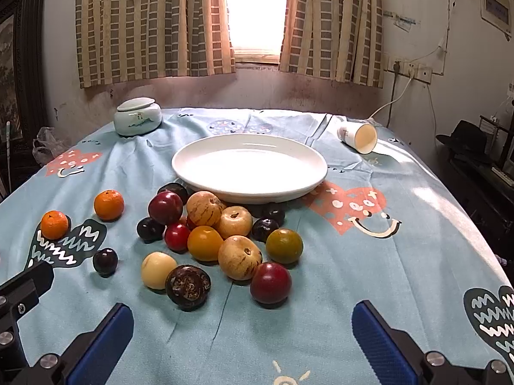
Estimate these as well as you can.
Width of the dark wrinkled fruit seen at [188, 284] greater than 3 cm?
Yes.

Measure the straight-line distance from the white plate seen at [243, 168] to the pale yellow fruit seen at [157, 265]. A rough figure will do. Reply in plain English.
Just about 27 cm.

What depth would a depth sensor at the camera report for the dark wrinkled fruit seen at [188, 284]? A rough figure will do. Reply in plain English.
Its depth is about 23 cm.

